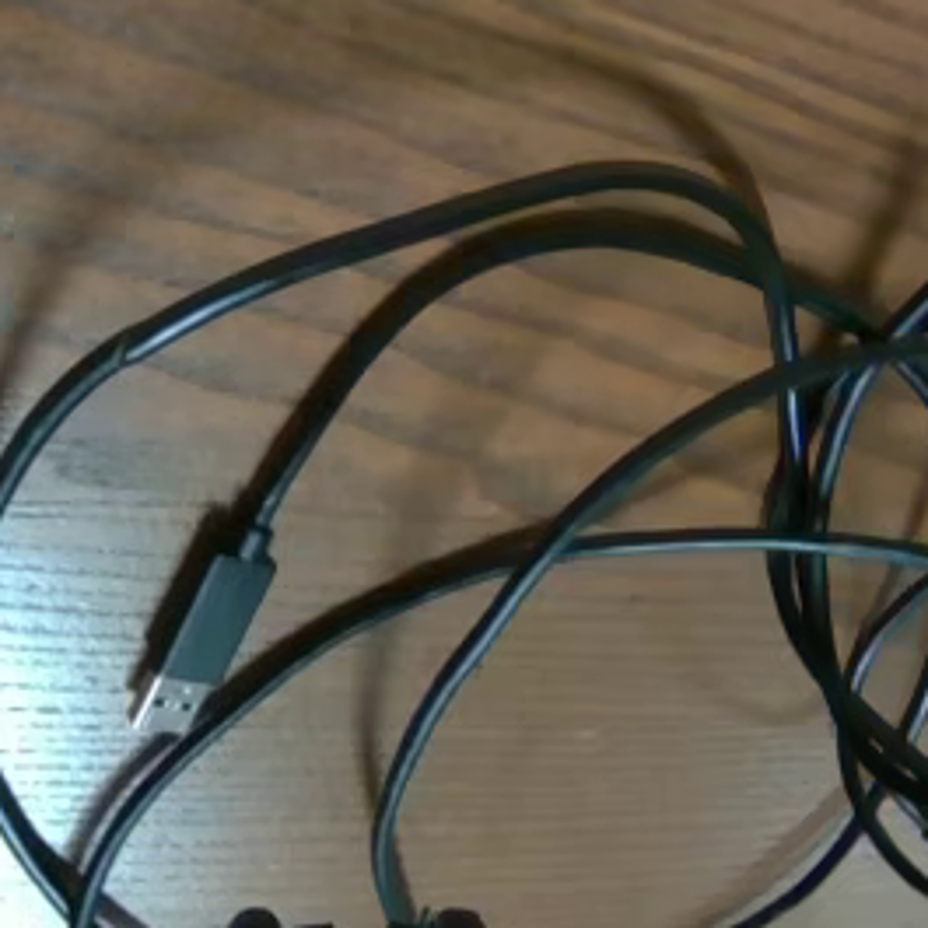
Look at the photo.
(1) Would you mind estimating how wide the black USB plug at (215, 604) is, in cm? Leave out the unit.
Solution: 1.6
